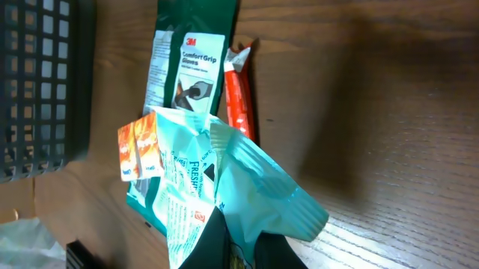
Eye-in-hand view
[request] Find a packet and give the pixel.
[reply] (233, 179)
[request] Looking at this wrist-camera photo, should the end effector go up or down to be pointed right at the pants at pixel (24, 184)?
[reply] I'd need a view that shows the pants, and this one doesn't.
